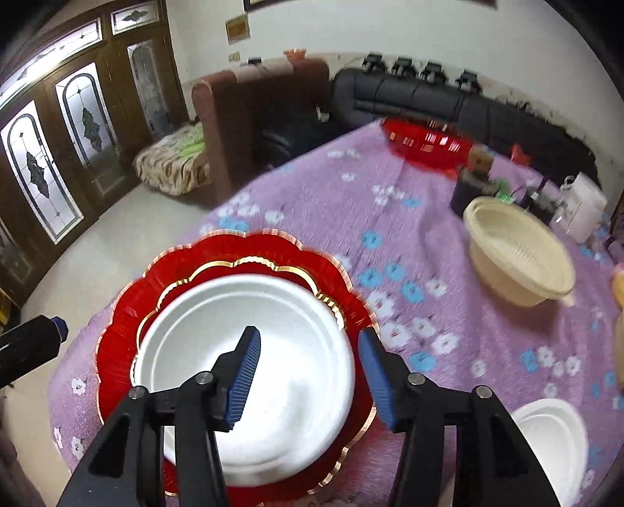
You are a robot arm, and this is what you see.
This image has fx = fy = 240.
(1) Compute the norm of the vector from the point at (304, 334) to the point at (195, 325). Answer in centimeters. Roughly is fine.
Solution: My estimate is 7 cm.
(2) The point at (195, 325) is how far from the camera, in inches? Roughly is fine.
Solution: 6 in or so.
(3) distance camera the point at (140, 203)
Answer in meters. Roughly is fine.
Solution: I'd estimate 1.86 m.
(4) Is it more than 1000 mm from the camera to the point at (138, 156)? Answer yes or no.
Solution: yes
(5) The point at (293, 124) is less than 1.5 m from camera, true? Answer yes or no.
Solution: yes
